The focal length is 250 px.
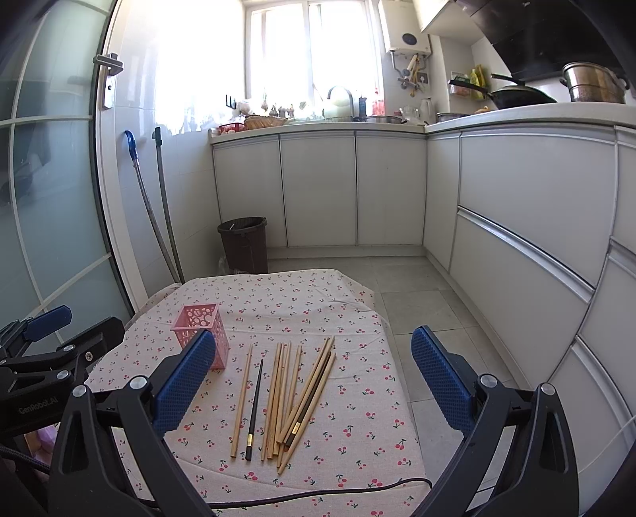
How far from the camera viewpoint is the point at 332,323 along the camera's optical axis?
509 mm

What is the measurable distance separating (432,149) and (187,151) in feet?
4.064

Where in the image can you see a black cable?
(302, 495)

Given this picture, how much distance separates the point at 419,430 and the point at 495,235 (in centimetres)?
63.4

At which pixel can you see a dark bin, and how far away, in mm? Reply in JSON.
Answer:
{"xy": [243, 243], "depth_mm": 1145}

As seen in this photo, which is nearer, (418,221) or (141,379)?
(141,379)

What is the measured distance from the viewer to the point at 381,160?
1.199 m

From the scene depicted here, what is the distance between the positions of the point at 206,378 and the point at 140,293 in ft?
1.310

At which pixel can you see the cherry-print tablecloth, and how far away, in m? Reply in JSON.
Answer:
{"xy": [342, 398], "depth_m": 0.333}

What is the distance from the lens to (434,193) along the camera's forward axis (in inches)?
44.80

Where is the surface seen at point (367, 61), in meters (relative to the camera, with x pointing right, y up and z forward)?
(0.433, 1.606, 1.430)

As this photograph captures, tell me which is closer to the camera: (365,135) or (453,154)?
(453,154)

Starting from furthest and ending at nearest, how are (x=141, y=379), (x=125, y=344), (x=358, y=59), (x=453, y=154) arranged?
1. (x=358, y=59)
2. (x=453, y=154)
3. (x=125, y=344)
4. (x=141, y=379)

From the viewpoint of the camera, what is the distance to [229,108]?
139.5cm

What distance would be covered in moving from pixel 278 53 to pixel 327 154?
4.136 feet

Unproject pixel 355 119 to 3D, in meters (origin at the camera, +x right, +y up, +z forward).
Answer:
(0.265, 0.904, 1.345)

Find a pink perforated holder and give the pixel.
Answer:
(207, 324)

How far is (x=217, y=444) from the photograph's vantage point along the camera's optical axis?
25.4 cm

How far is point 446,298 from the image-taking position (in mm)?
1000

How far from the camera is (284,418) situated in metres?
0.303

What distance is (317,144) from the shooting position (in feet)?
3.902
